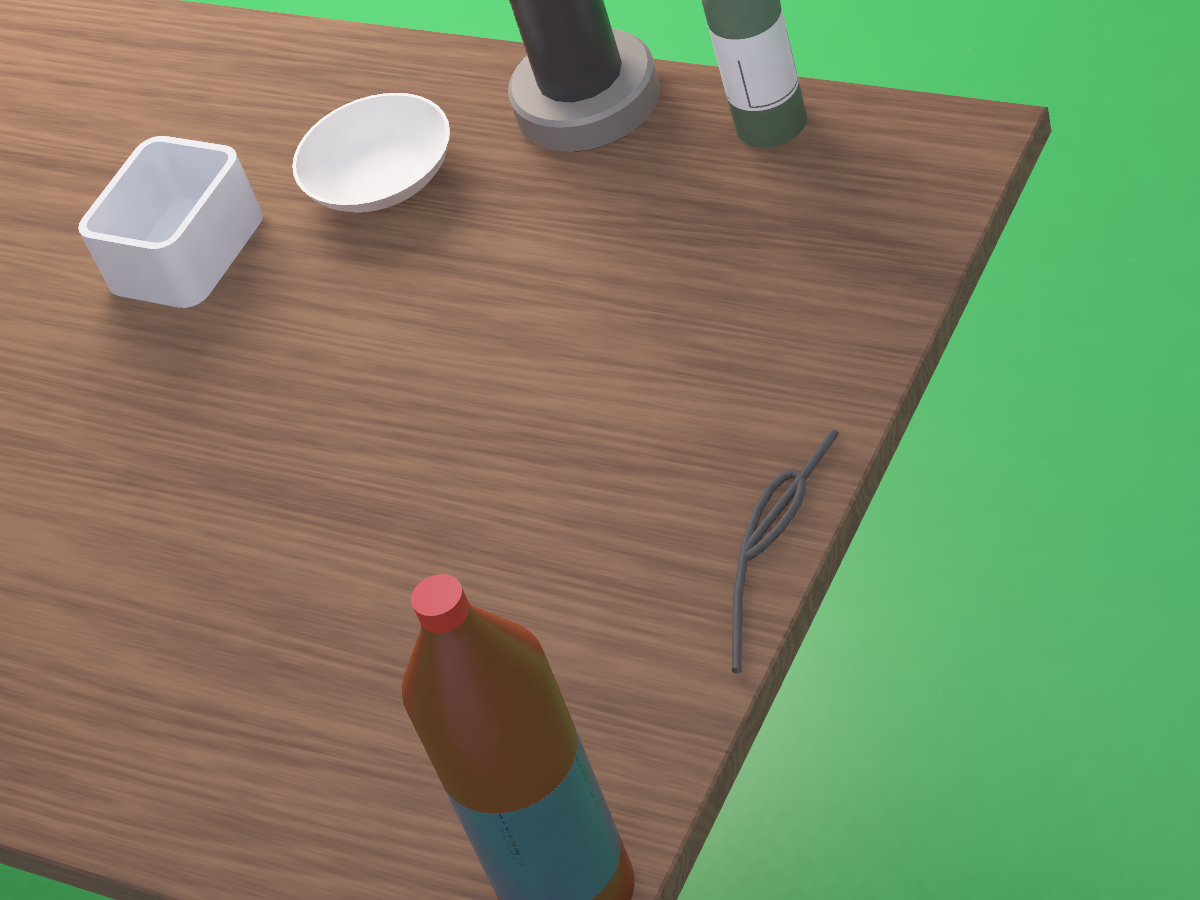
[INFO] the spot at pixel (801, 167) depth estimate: 2.12 m
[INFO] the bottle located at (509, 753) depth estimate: 1.53 m
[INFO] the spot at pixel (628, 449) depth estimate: 1.96 m
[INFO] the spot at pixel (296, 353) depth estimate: 2.12 m
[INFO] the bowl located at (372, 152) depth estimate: 2.26 m
